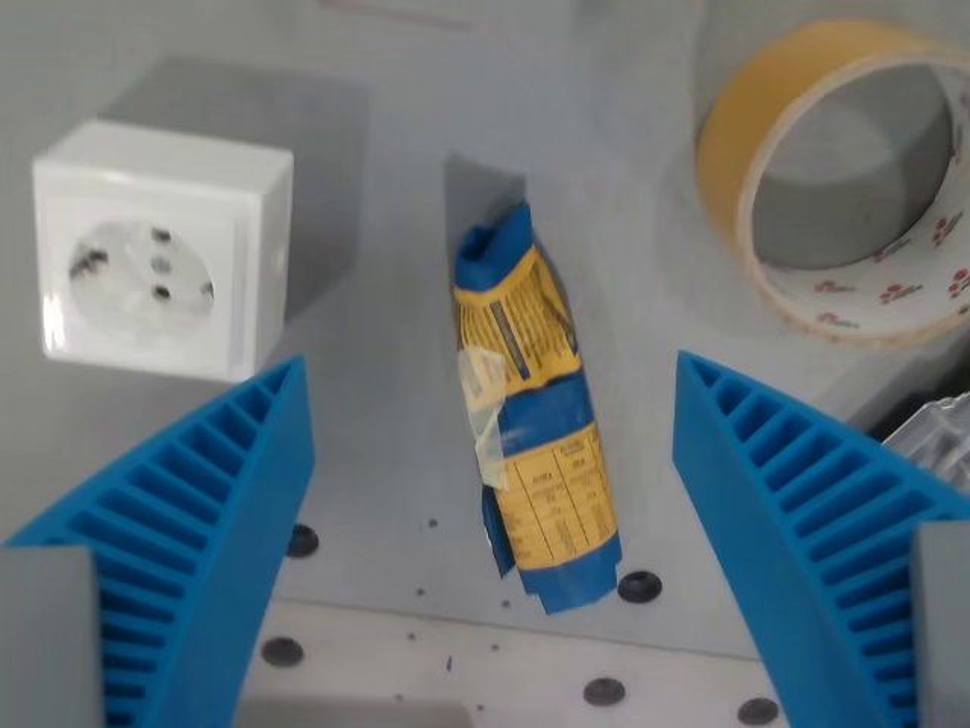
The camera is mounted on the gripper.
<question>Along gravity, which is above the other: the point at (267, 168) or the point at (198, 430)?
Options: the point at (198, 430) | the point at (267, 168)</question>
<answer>the point at (198, 430)</answer>
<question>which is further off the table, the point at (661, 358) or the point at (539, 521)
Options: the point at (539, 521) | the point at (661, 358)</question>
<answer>the point at (539, 521)</answer>
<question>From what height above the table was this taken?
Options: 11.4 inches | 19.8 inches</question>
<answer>11.4 inches</answer>
